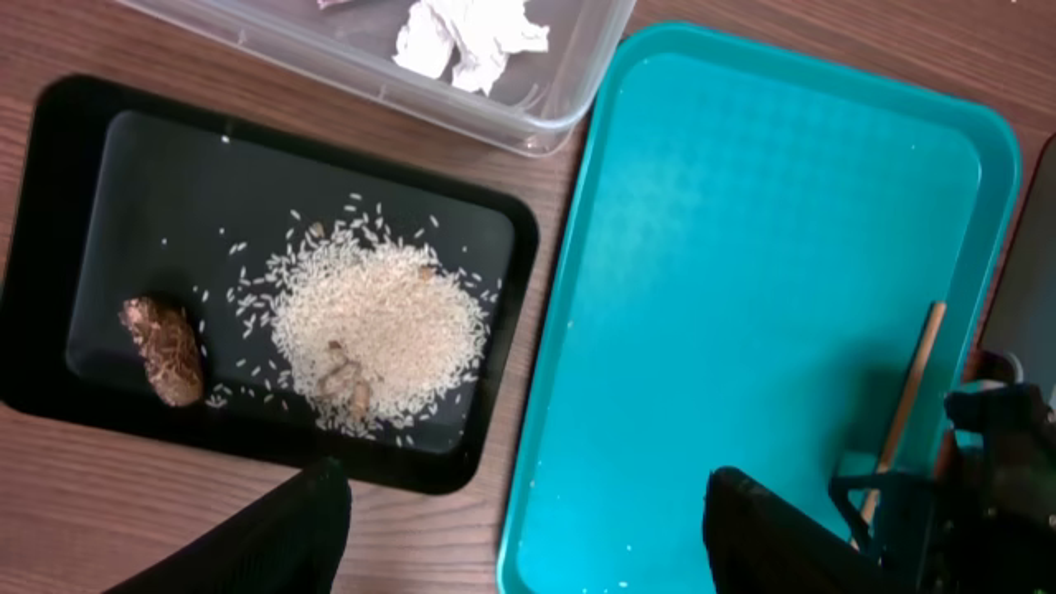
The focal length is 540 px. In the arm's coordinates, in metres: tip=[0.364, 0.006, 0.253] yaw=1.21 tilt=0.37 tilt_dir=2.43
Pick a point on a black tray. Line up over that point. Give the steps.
Black tray: at (68, 231)
Going straight down, the gripper lands at: (476, 307)
Gap right in the picture: about -0.234 m
Gap up in the picture: about 0.046 m
Picture right, in the arm's axes = (cos(yaw), sin(yaw)) = (cos(1.21), sin(1.21)) = (0.353, 0.936)
Picture up, in the arm's axes = (-sin(yaw), cos(yaw)) = (-0.936, 0.353)
Move = gap right * picture right + gap up * picture up = -0.234 * (0.353, 0.936) + 0.046 * (-0.936, 0.353) = (-0.126, -0.203) m
New position = tip + move = (0.364, 0.006) + (-0.126, -0.203) = (0.238, -0.197) m
Length of the move = sqrt((-0.126)^2 + (-0.203)^2) = 0.239 m
Lined up before moving (within 0.02 m)? 0.239 >= 0.02, so no
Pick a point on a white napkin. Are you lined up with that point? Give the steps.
White napkin: at (471, 38)
Going straight down, the gripper lands at: (476, 307)
Gap right in the picture: about -0.004 m
Gap up in the picture: about 0.155 m
Picture right, in the arm's axes = (cos(yaw), sin(yaw)) = (cos(1.21), sin(1.21)) = (0.353, 0.936)
Picture up, in the arm's axes = (-sin(yaw), cos(yaw)) = (-0.936, 0.353)
Move = gap right * picture right + gap up * picture up = -0.004 * (0.353, 0.936) + 0.155 * (-0.936, 0.353) = (-0.146, 0.051) m
New position = tip + move = (0.364, 0.006) + (-0.146, 0.051) = (0.218, 0.057) m
Length of the move = sqrt((-0.146)^2 + 0.051^2) = 0.155 m
Lined up (within 0.02 m)? 0.155 >= 0.02, so no
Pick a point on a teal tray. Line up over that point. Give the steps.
Teal tray: at (744, 215)
Going straight down, the gripper lands at: (476, 307)
Gap right in the picture: about 0.183 m
Gap up in the picture: about 0.063 m
Picture right, in the arm's axes = (cos(yaw), sin(yaw)) = (cos(1.21), sin(1.21)) = (0.353, 0.936)
Picture up, in the arm's axes = (-sin(yaw), cos(yaw)) = (-0.936, 0.353)
Move = gap right * picture right + gap up * picture up = 0.183 * (0.353, 0.936) + 0.063 * (-0.936, 0.353) = (0.006, 0.194) m
New position = tip + move = (0.364, 0.006) + (0.006, 0.194) = (0.370, 0.200) m
Length of the move = sqrt(0.006^2 + 0.194^2) = 0.194 m
Lined up before moving (within 0.02 m)? 0.194 >= 0.02, so no
